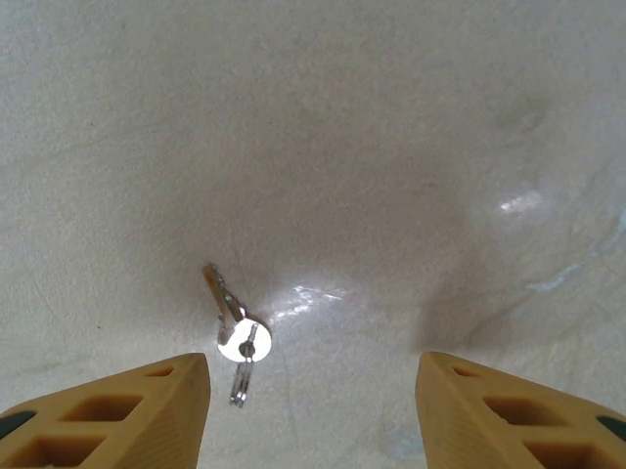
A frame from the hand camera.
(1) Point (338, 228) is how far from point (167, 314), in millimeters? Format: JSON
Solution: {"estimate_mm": 53}
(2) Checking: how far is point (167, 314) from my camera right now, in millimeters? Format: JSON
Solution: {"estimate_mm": 103}
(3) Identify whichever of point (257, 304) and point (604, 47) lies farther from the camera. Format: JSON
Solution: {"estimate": "point (257, 304)"}
